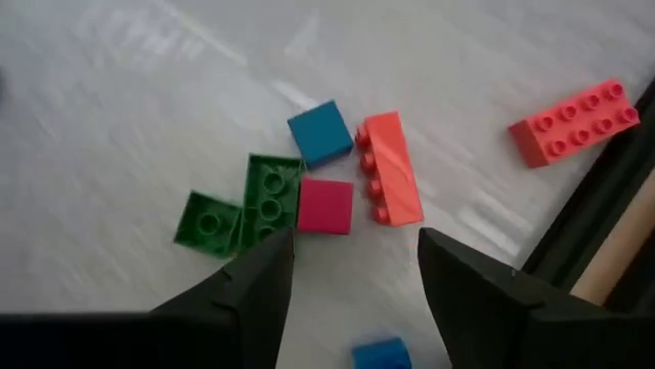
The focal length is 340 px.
For the long red block at 590,117 to switch to the other side of the gripper, must it move right or left in the camera's view?
Answer: left
Is a small leftward camera yaw a good way to centre the long red block at 590,117?
Answer: no
